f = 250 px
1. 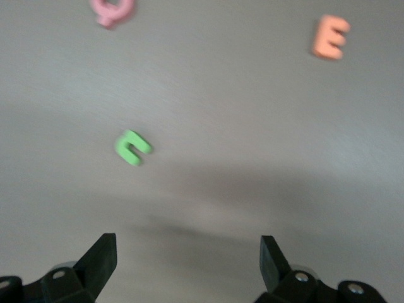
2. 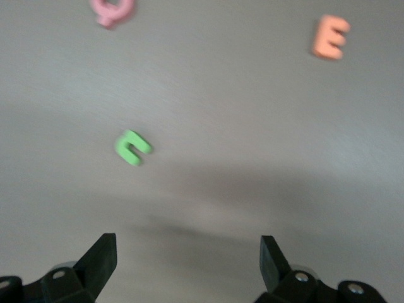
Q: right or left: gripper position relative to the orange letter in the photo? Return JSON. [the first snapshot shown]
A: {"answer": "left"}
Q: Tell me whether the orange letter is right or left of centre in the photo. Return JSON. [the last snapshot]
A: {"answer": "right"}
